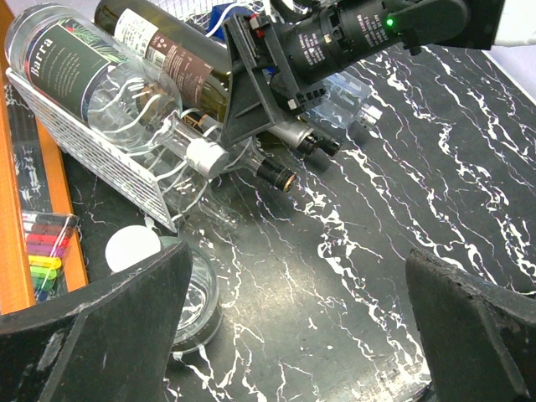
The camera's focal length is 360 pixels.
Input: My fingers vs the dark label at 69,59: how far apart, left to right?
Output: The lateral shift required before the jaws line up with the dark label at 69,59 is 0.209 meters to the left.
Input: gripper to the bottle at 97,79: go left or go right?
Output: For alignment with the bottle at 97,79, the direction of travel is left.
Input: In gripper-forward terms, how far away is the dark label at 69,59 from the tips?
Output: Measured along the approach axis, the fingertips are short of the dark label at 69,59 by 0.229 meters.
